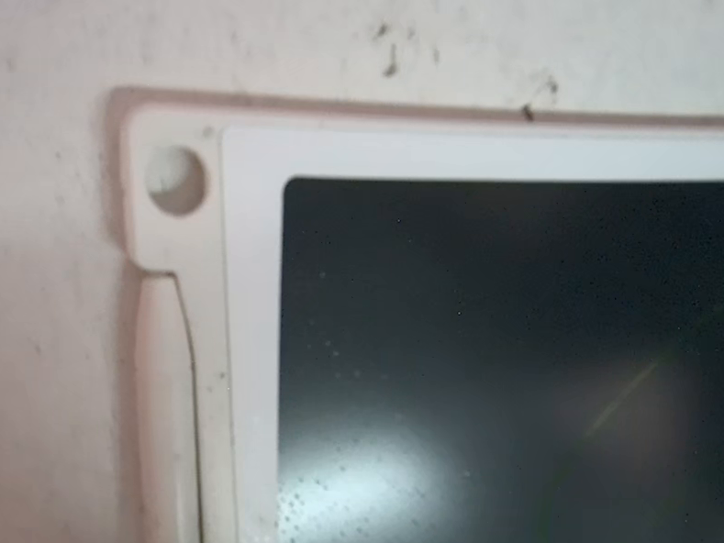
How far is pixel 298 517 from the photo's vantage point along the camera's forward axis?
9.2 cm

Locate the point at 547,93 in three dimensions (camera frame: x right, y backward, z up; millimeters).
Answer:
(27, -111, 25)

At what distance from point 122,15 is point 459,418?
7.5 cm

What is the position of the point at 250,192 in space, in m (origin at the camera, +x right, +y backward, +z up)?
(-0.016, -0.086, 0.010)

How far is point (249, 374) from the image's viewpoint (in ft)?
0.29

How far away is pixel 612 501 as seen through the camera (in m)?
0.12

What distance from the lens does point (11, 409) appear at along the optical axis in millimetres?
73

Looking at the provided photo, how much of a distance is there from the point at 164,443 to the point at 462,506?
52 mm

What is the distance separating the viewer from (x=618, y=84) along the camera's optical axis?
0.387 feet

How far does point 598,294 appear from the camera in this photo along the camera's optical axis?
0.12 metres

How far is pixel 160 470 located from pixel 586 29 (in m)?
0.09

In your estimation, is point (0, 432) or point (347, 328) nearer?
point (0, 432)

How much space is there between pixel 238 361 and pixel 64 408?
0.03 m

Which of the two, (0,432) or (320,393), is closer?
(0,432)

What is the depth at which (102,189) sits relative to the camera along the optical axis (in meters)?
0.08

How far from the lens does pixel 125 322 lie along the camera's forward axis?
0.08 m

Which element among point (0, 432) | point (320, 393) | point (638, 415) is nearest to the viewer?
point (0, 432)

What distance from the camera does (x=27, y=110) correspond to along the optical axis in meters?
0.07

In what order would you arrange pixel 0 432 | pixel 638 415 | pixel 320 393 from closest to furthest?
pixel 0 432, pixel 320 393, pixel 638 415

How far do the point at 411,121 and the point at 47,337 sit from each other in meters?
0.06

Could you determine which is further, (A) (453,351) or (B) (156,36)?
(A) (453,351)

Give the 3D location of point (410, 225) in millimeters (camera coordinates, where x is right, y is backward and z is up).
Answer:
(6, -99, 6)
